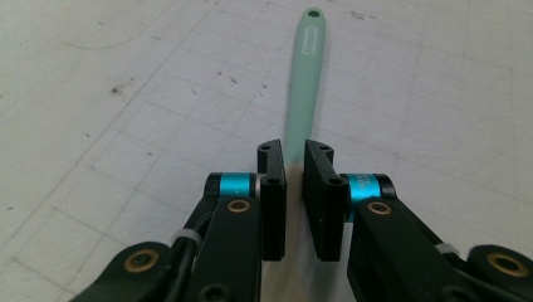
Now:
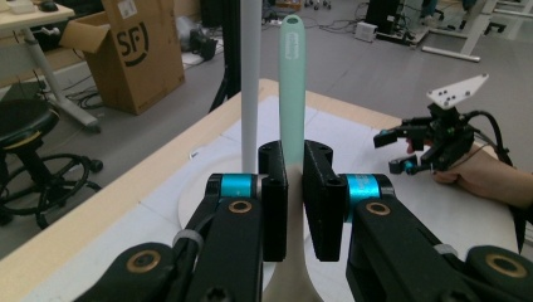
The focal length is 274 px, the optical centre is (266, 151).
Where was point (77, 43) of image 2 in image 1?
out of view
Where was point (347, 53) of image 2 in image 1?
out of view
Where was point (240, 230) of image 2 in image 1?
on the gripper
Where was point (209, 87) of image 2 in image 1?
out of view
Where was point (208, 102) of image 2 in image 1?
out of view
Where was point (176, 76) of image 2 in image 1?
out of view
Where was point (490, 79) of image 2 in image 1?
out of view
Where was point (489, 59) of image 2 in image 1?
out of view
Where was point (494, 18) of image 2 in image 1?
out of view
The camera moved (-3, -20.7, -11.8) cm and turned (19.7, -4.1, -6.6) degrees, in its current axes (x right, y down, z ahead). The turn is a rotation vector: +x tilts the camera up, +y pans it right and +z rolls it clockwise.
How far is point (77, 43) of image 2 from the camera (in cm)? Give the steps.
Match in image 1: out of view, so can't triangulate
Depth by eye ≈ 138.2 cm
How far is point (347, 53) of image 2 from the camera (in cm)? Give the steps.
Match in image 1: out of view, so can't triangulate
Depth by eye ≈ 260.8 cm
